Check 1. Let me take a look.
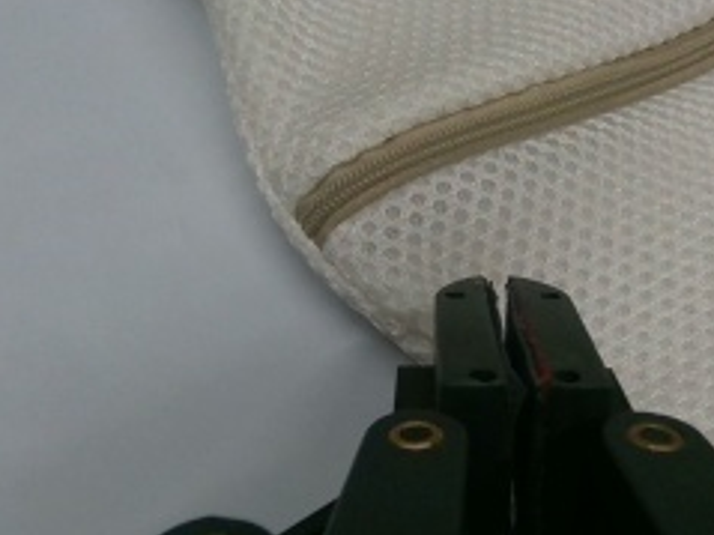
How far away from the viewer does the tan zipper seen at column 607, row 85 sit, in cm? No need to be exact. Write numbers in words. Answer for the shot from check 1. Sixteen centimetres.
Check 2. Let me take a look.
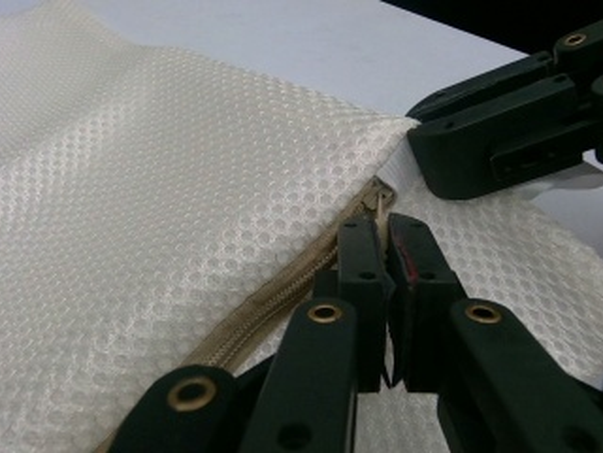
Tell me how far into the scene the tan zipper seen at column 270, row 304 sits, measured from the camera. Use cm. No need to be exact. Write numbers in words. Ten centimetres.
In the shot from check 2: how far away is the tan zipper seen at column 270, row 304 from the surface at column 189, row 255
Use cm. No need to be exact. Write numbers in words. Two centimetres.
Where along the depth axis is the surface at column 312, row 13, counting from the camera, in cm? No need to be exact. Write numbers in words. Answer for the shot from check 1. Seventeen centimetres.
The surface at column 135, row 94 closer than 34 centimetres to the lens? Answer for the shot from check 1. Yes.
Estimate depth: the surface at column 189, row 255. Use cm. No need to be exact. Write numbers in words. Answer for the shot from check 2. Ten centimetres.
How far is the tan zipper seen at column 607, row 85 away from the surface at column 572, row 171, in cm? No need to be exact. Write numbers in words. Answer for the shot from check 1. Three centimetres.
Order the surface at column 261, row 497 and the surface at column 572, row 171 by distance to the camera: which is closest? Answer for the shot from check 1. The surface at column 261, row 497.
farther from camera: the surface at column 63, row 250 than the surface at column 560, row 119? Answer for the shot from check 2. Yes.
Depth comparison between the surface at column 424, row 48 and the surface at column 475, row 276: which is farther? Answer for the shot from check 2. The surface at column 424, row 48.
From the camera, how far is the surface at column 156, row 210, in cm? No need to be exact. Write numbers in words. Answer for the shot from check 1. Fifteen centimetres.
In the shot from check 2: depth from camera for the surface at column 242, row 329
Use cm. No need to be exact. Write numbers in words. Ten centimetres.
